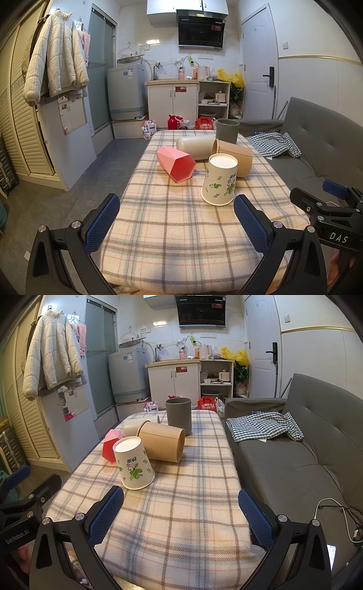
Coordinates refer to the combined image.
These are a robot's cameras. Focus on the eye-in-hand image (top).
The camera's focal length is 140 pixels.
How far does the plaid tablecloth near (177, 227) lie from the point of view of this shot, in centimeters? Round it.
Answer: 21cm
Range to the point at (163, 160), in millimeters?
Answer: 330mm
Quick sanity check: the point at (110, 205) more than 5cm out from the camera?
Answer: yes
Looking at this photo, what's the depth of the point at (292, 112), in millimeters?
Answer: 847mm
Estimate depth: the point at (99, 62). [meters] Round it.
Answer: 1.36m
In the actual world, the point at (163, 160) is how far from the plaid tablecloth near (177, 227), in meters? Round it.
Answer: 0.16m
